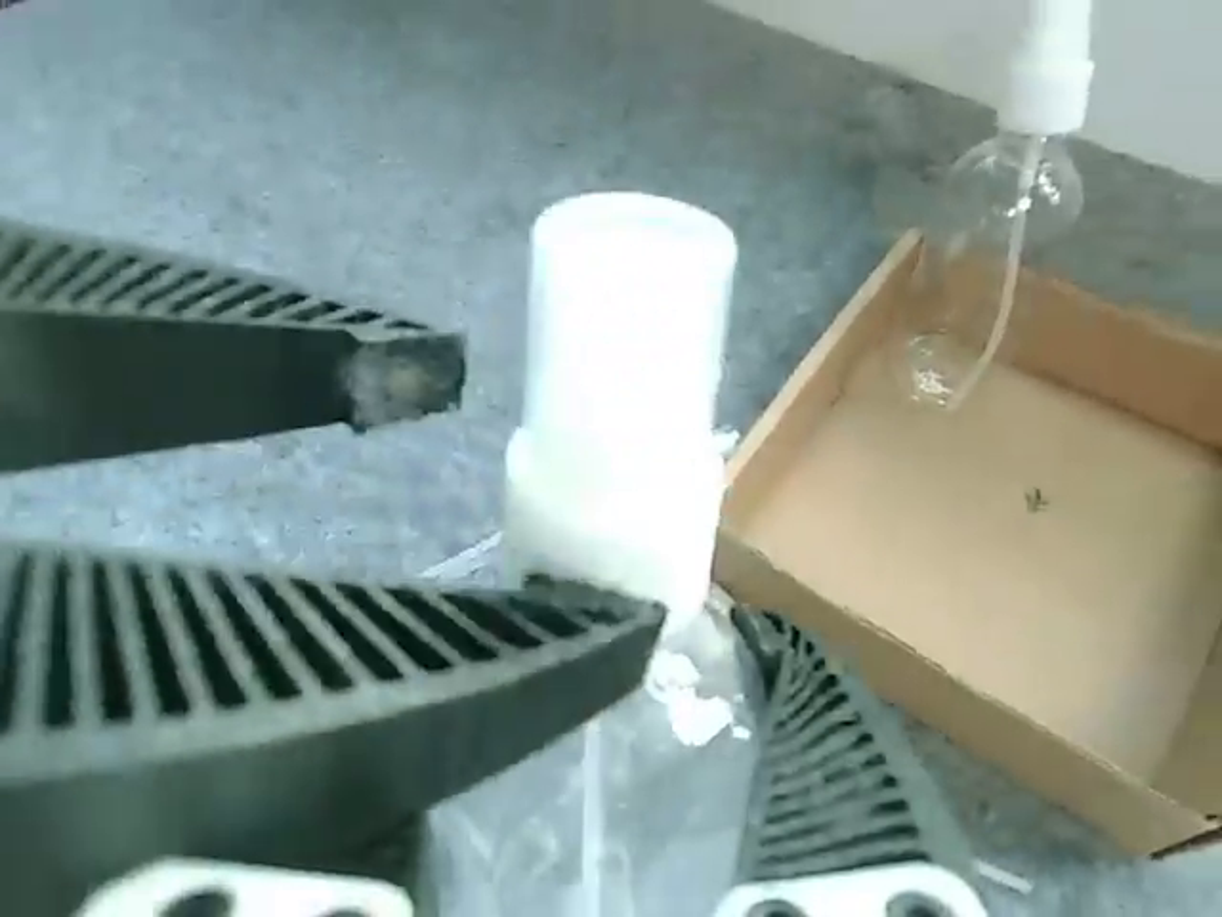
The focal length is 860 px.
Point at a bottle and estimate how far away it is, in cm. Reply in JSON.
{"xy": [1012, 191], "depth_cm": 25.3}
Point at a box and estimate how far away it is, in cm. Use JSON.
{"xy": [1007, 554], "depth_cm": 28.2}
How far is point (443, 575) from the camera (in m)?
0.285
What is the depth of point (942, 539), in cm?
28.6
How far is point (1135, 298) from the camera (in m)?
0.348
